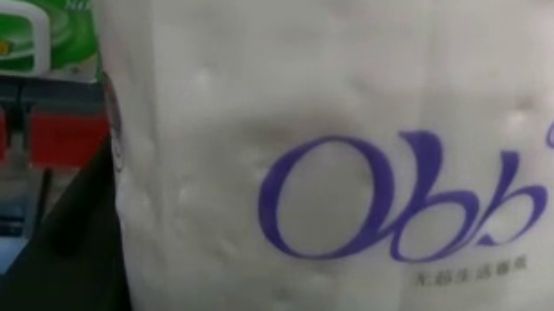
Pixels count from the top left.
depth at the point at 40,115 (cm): 40.7
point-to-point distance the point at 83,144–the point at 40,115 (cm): 3.5
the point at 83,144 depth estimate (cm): 42.0
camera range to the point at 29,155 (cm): 41.7
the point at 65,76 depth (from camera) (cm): 41.3
